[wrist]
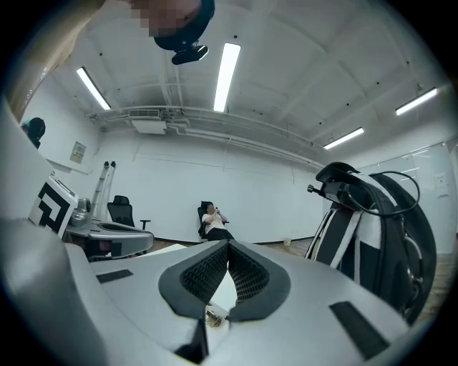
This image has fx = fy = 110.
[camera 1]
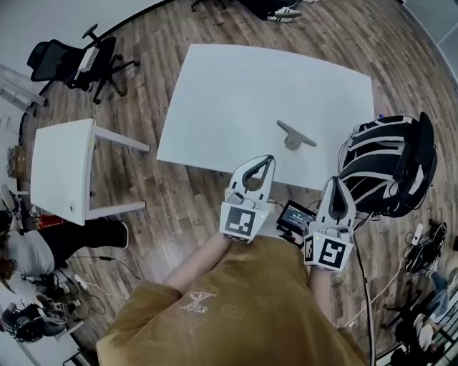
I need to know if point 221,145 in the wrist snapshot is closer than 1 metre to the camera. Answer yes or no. no
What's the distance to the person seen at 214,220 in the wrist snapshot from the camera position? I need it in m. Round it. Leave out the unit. 2.3
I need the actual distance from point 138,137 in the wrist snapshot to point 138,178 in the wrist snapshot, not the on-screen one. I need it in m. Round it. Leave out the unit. 1.3
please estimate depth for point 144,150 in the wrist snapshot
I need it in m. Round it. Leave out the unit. 2.5
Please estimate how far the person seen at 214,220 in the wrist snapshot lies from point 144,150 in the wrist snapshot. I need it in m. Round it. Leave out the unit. 2.7
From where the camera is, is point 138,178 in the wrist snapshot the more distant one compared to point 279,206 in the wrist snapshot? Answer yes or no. no
